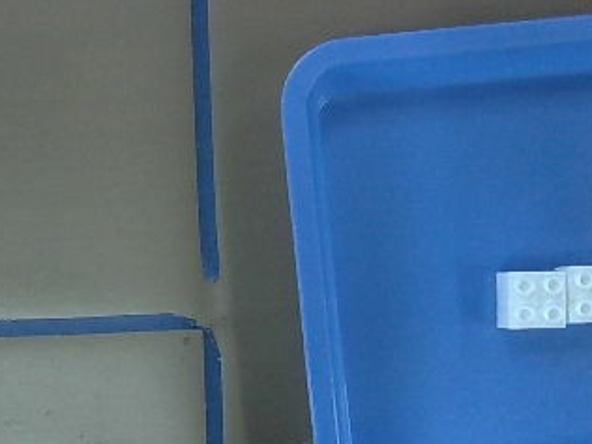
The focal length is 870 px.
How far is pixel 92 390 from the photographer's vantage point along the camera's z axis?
0.493m

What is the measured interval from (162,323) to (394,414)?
146mm

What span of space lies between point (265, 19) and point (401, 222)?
143 mm

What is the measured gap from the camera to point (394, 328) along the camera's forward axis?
0.514 metres

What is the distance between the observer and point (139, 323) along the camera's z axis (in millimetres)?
500

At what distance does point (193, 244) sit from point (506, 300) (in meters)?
0.180

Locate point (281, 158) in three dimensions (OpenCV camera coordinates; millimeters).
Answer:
(-9, -37, 518)

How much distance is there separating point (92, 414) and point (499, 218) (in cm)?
26.4

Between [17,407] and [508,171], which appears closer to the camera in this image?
[17,407]

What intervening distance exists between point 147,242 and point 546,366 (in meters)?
0.244

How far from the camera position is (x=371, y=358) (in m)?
0.511

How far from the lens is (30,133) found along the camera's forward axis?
1.650 ft

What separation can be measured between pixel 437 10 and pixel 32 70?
0.240m

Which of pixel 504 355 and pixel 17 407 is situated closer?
pixel 17 407

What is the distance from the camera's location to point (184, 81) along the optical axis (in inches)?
20.30

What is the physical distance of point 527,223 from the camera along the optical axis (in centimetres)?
52.9

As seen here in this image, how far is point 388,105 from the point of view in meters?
0.525

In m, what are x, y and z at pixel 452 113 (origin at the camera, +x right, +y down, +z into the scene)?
(0.090, -0.062, 0.529)

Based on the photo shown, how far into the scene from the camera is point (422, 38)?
0.497m

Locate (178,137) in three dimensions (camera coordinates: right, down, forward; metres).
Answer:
(-0.069, -0.050, 0.512)
